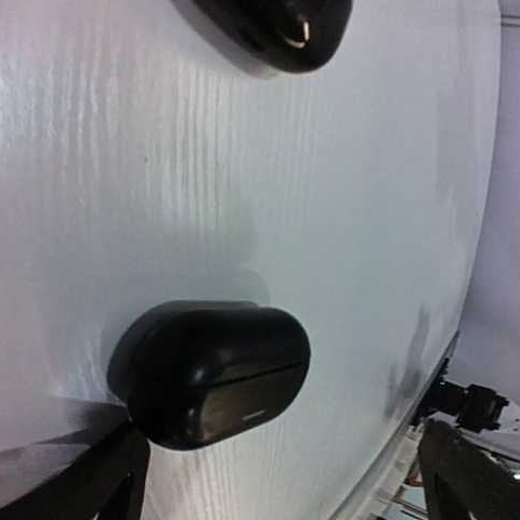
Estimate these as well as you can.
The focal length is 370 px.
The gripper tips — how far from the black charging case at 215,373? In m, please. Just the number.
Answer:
0.030
